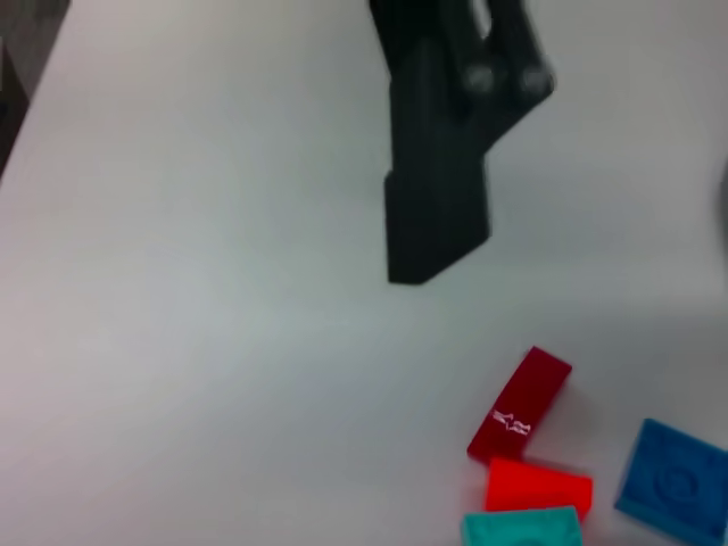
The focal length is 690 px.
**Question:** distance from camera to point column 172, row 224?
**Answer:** 0.308 m.

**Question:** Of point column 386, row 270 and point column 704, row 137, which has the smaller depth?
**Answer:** Point column 386, row 270.

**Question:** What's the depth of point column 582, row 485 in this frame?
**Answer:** 0.215 m.

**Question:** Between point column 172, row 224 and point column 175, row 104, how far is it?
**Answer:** 0.086 m.

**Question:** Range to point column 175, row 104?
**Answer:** 0.360 m.

